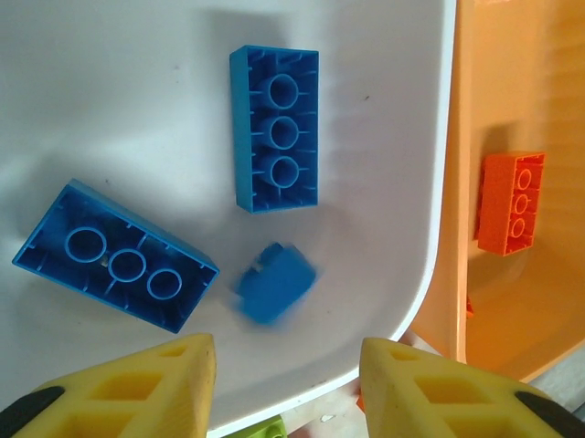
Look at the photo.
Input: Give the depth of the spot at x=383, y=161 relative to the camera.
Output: 15.1cm.
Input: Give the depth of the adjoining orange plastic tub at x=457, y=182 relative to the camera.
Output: 13.8cm.
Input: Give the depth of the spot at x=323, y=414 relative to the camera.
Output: 23.0cm.
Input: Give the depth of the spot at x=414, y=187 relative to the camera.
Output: 14.0cm.
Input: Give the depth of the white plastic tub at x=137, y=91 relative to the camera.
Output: 13.9cm.
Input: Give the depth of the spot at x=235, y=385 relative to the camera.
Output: 12.9cm.
